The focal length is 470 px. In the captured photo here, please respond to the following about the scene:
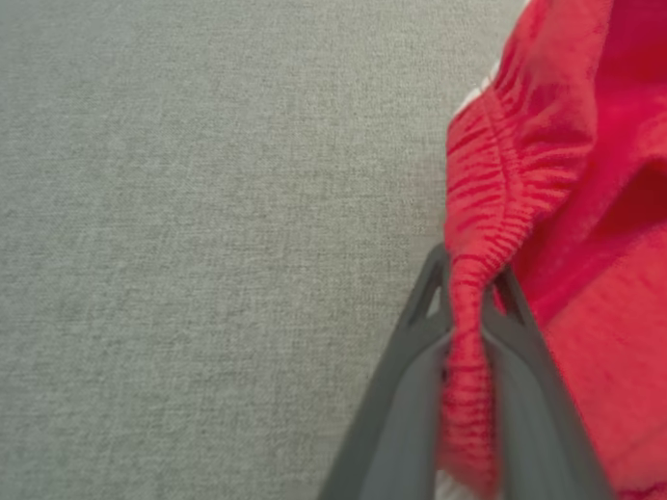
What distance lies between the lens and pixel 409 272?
5.96 inches

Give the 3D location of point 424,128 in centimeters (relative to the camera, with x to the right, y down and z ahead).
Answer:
(3.7, -5.0, 19.0)

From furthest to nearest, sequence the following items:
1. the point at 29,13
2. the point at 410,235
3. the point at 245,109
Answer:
the point at 29,13 → the point at 245,109 → the point at 410,235

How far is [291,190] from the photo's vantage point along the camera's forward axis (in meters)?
0.178

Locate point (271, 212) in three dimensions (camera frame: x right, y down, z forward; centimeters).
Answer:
(-2.1, -1.3, 17.3)

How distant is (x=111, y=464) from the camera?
13.6 cm

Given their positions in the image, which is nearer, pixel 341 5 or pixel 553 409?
pixel 553 409

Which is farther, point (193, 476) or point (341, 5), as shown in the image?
point (341, 5)

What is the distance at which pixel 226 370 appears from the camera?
14.4cm

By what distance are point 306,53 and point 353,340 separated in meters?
0.152

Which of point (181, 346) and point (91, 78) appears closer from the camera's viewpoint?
point (181, 346)

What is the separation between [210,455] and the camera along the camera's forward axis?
0.133 meters

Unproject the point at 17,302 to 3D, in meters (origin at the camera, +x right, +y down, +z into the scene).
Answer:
(-0.095, 0.016, 0.167)

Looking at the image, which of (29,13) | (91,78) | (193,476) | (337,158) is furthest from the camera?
(29,13)

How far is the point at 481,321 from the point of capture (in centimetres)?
7.8

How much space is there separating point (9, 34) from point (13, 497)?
0.251 metres

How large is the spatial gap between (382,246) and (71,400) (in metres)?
0.097

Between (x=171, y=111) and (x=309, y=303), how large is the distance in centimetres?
11.6

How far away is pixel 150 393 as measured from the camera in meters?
0.144

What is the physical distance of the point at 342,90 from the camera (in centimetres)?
21.0

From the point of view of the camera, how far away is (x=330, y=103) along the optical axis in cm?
20.5
